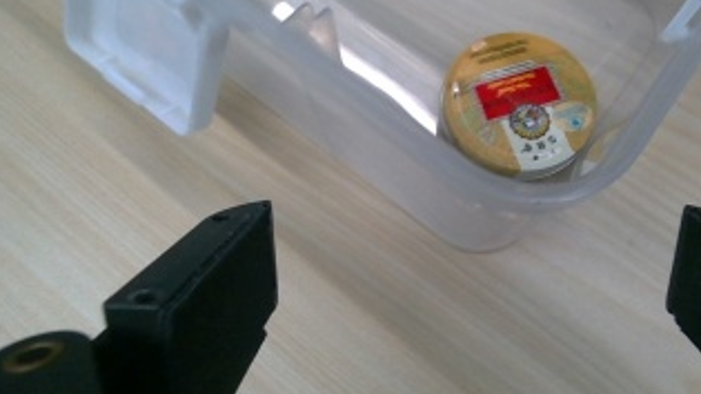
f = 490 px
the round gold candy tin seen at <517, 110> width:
0.07 m.
